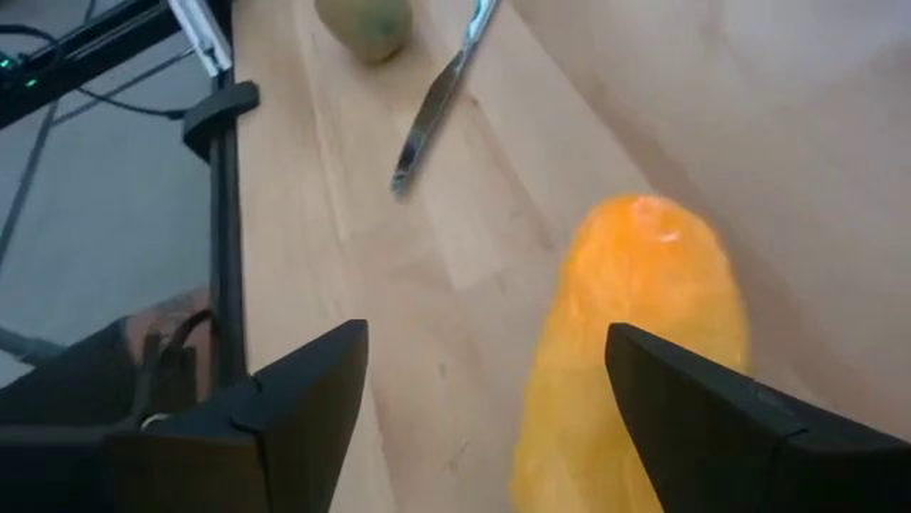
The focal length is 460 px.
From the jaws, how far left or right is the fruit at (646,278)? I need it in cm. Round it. Just about 4 cm to the right.
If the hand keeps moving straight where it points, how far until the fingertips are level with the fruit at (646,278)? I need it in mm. About 16 mm along the axis.
